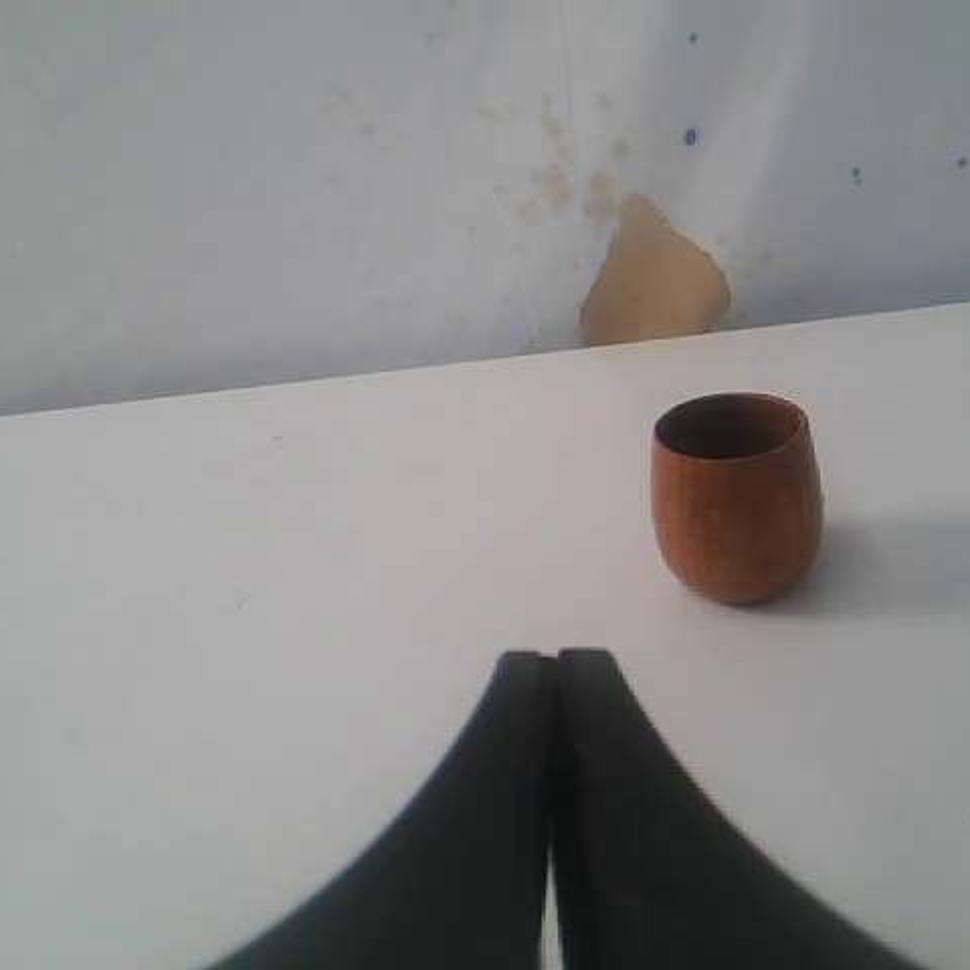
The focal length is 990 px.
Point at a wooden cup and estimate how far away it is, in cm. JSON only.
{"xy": [740, 498], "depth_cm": 40.1}
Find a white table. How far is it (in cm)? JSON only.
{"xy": [199, 607], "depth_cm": 50.8}
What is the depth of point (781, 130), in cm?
70.4
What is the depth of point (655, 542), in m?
0.451
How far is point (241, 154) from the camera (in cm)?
72.7
